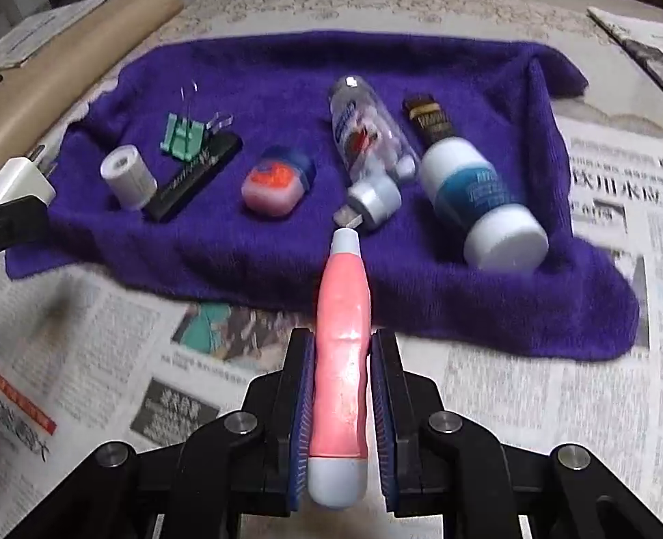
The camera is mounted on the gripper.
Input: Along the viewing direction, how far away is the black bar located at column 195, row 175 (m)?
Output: 0.249 m
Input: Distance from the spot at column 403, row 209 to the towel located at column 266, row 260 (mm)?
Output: 85 mm
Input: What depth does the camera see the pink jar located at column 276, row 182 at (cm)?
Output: 22.3 cm
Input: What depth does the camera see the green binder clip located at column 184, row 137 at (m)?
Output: 0.268 m
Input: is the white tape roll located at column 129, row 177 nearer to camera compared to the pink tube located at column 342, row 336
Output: No
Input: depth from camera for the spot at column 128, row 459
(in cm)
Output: 6.5 cm
